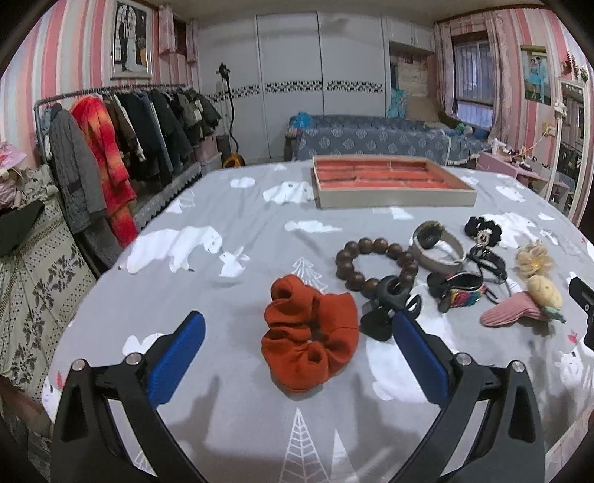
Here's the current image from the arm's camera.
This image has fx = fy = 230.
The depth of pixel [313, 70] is 109.2 inches.
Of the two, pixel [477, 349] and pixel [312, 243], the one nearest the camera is pixel [477, 349].
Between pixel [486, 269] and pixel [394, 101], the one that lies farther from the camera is pixel [394, 101].
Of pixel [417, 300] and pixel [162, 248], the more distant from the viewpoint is pixel [162, 248].
